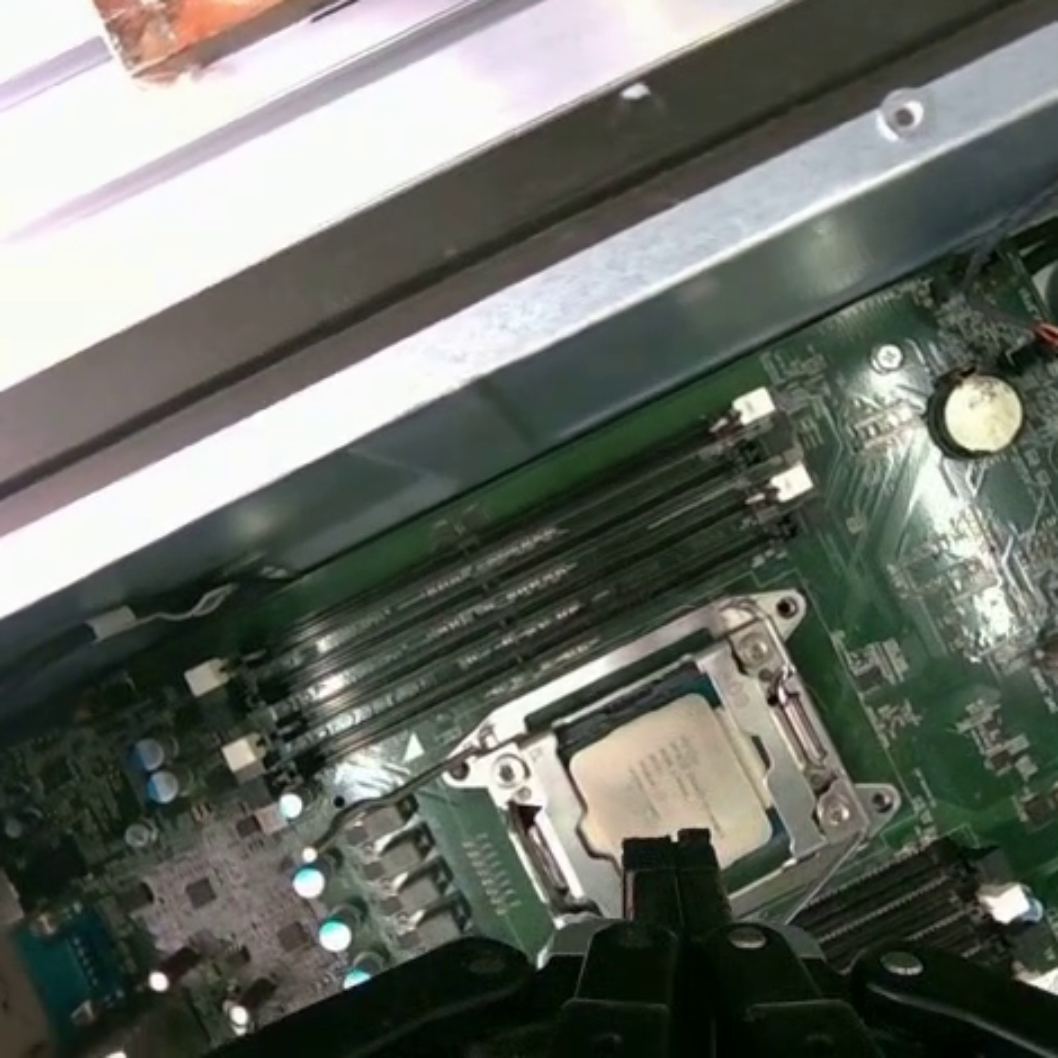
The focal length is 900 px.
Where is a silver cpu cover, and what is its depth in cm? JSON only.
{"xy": [692, 730], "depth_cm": 22.2}
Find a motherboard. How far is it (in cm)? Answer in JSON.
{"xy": [840, 613], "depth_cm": 23.1}
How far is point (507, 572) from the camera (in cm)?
22.8
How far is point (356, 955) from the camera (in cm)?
22.8
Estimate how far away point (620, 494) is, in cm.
22.9
